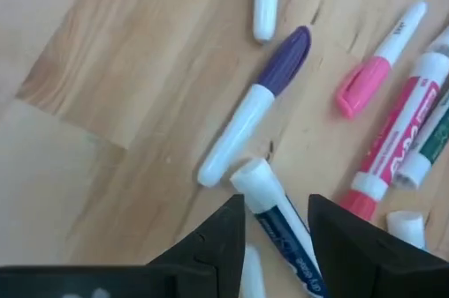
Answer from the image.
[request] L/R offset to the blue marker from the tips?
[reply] left 8 millimetres
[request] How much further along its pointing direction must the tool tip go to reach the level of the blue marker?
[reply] about 14 millimetres
